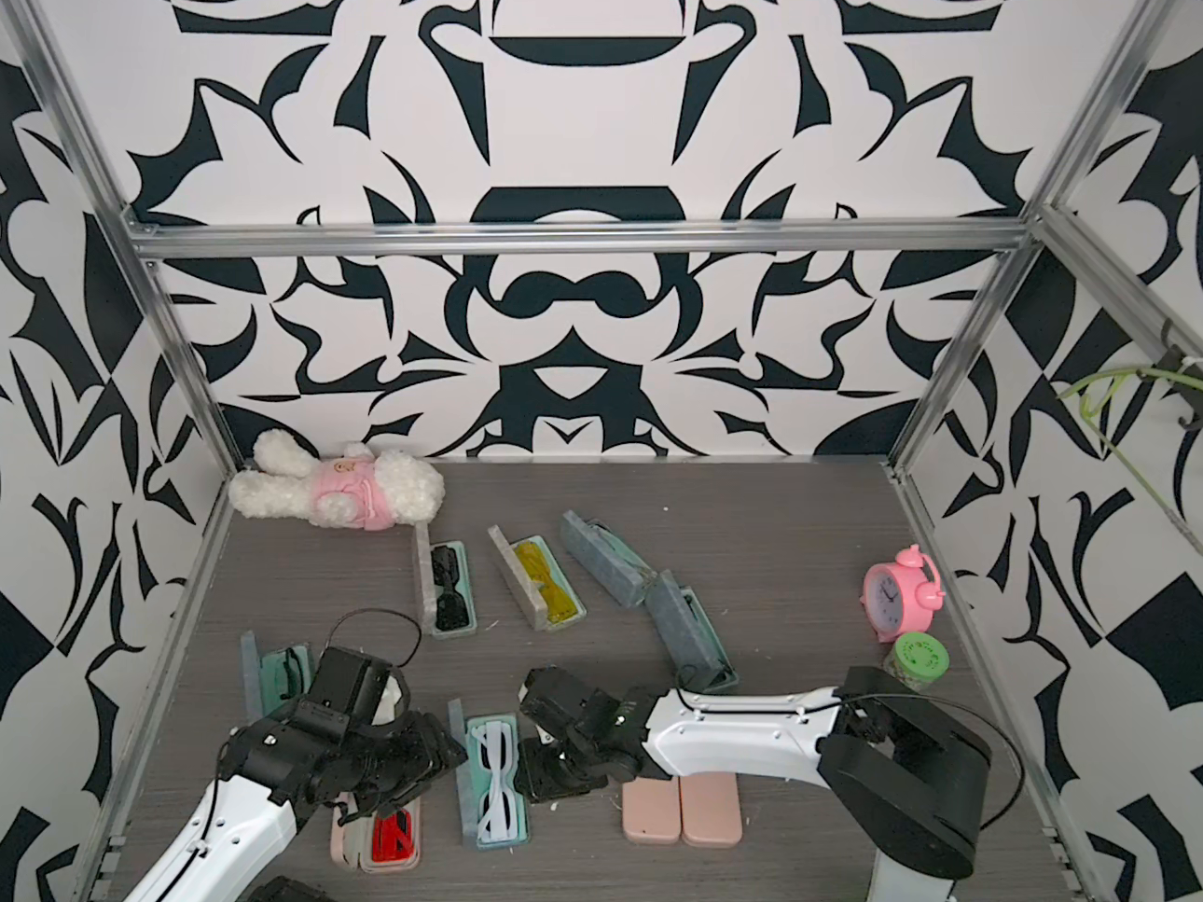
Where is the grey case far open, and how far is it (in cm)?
(629, 578), 98.1 cm
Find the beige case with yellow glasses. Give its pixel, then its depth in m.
(540, 584), 1.048 m
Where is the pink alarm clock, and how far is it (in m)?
(900, 597), 0.944 m
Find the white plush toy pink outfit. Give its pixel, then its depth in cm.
(374, 492), 106.9 cm
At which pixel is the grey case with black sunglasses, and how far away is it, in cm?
(446, 600), 102.8 cm
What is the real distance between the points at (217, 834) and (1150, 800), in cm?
94.5
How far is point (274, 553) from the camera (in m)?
1.078
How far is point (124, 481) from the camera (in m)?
0.971
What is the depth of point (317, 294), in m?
1.022
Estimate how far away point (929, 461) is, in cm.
121.9
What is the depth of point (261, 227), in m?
0.948
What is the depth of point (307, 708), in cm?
61.6
